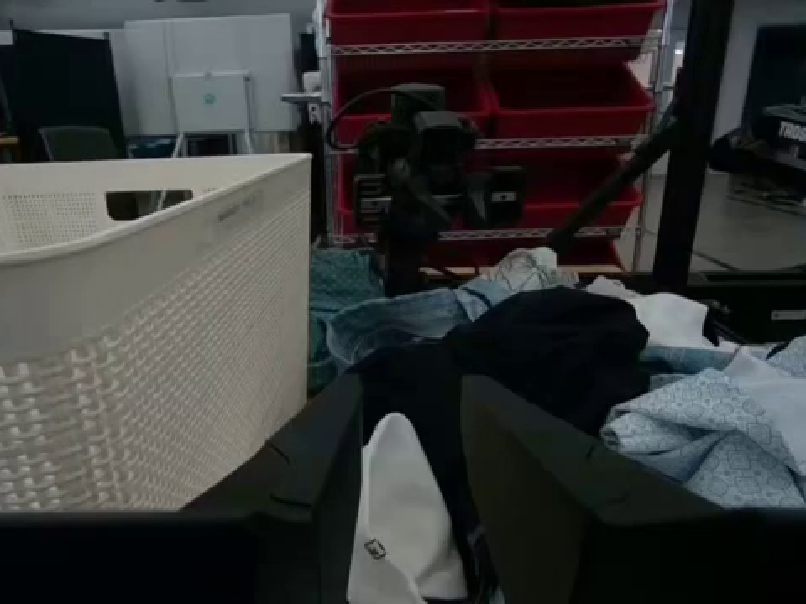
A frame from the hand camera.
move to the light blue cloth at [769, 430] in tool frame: 154mm to the right, then 67mm down, then 94mm forward
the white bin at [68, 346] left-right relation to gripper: Left
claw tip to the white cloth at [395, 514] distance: 169mm
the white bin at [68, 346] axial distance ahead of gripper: 30mm
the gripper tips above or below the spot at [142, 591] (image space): Above
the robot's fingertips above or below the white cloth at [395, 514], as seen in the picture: Above
